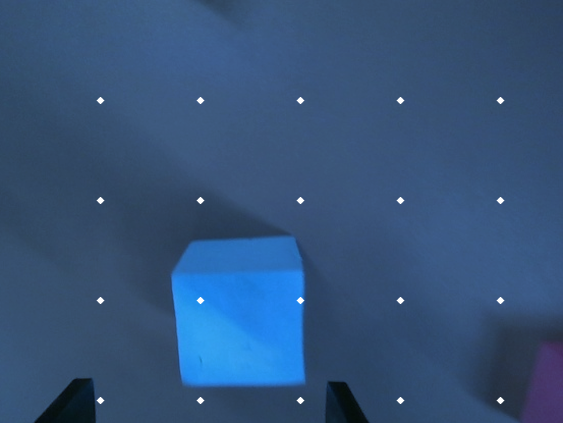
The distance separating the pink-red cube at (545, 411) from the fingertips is 21.1 centimeters.
